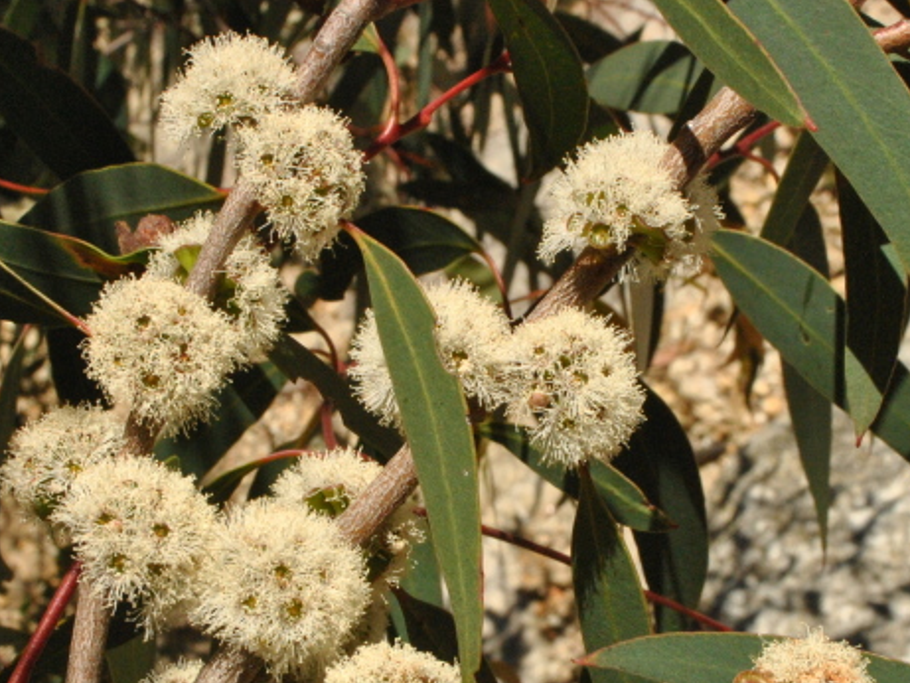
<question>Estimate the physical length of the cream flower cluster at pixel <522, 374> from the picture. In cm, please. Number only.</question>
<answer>4.4</answer>
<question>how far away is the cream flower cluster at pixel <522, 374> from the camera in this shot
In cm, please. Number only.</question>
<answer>26.4</answer>
